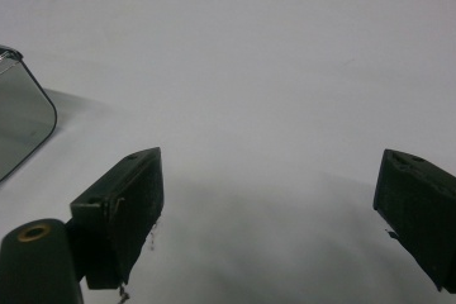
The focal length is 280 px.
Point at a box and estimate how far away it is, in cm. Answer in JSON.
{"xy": [3, 119], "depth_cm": 13.7}
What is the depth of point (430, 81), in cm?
18.3
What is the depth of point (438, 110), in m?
0.165
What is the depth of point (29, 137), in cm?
15.3
